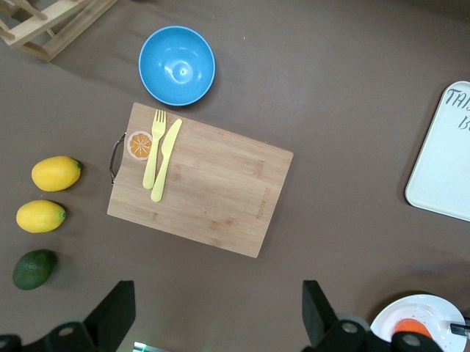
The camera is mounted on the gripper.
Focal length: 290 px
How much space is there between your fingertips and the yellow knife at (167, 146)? 43.7 cm.
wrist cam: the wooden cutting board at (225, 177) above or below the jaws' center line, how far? Up 2.9 cm.
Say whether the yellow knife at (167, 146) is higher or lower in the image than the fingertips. Higher.
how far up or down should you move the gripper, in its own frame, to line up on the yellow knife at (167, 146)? Up 9.2 cm.
